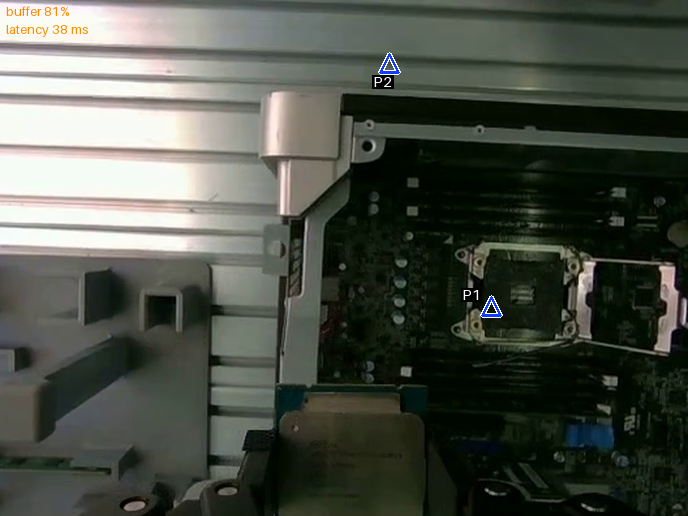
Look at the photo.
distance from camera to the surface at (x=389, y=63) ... 40.1 cm
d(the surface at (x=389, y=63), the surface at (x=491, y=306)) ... 20.2 cm
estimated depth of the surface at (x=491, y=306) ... 38.7 cm
